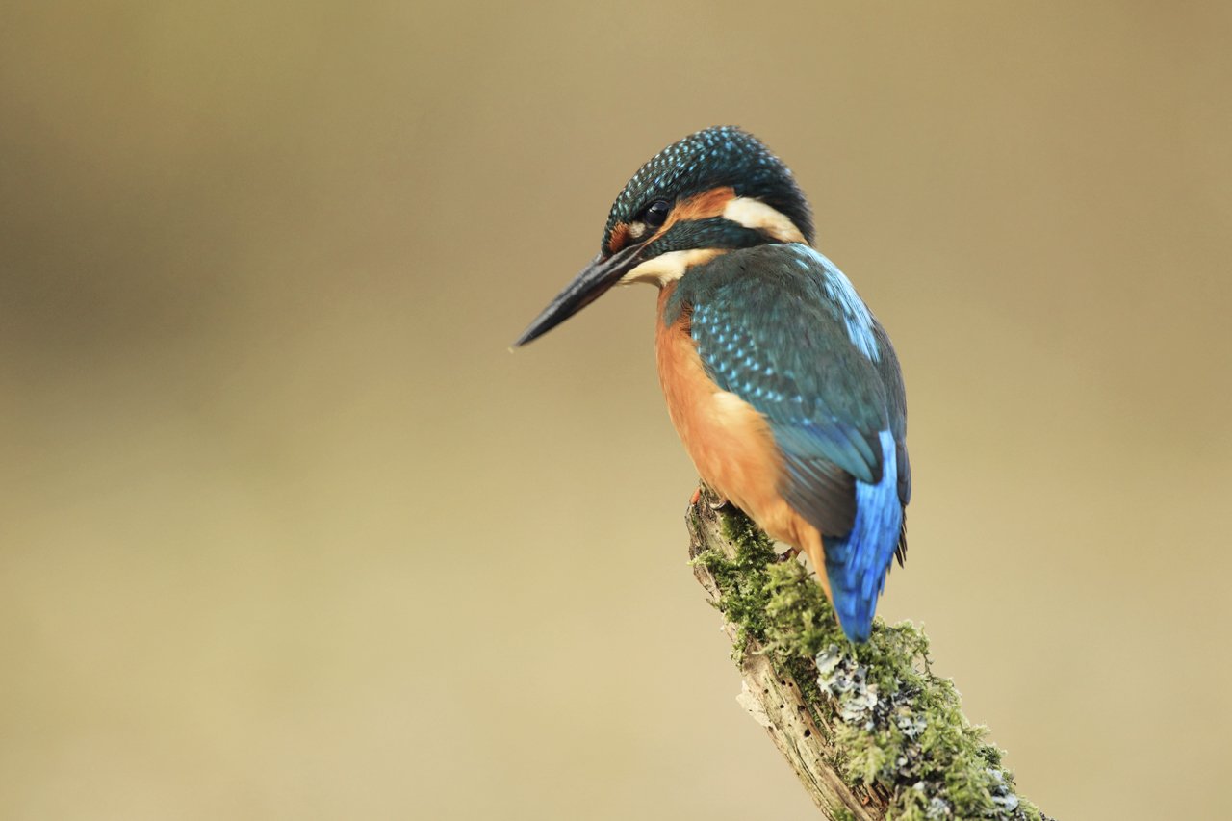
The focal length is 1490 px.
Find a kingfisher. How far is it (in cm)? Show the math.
Location: (762, 359)
Edges: (659, 152), (870, 628)
Size in the image = √((870 - 659)² + (628 - 152)²) = 521 px
Real size ≈ 11.9 cm
Depth = focal length × real size / size in the image = 1490 × 11.9 / 521 = 34.0 cm
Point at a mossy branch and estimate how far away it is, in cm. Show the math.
Location: (844, 692)
Edges: (689, 509), (1004, 820)
Size in the image = √((1004 - 689)² + (820 - 509)²) = 443 px
Real size ≈ 9.2 cm
Depth = focal length × real size / size in the image = 1490 × 9.2 / 443 = 30.9 cm
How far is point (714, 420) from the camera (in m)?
0.336
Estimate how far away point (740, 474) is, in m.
0.329
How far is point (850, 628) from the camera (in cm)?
29.9
